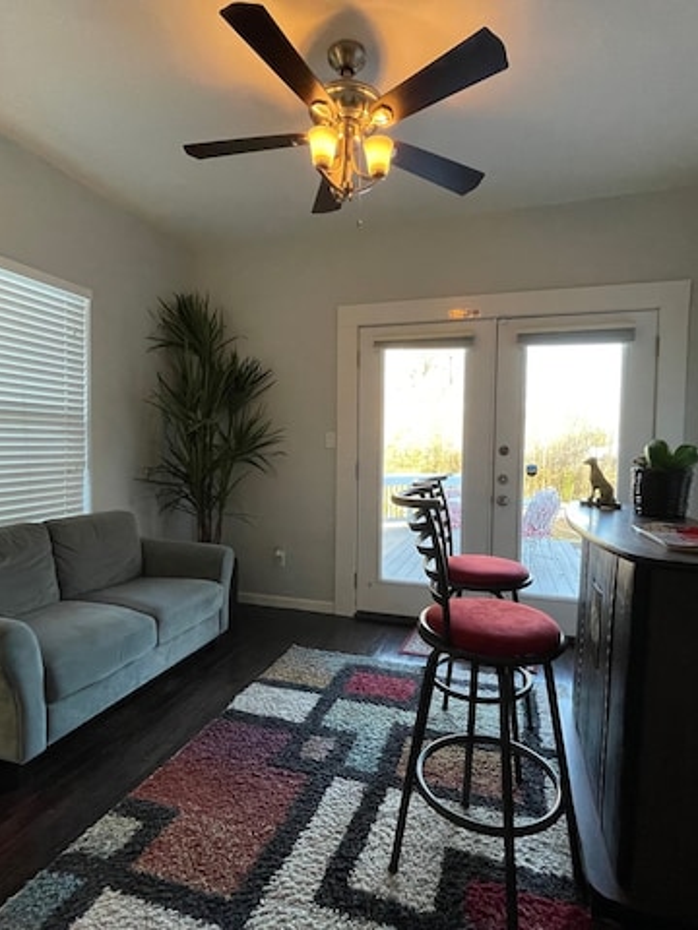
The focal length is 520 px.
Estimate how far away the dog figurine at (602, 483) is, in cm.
213.9
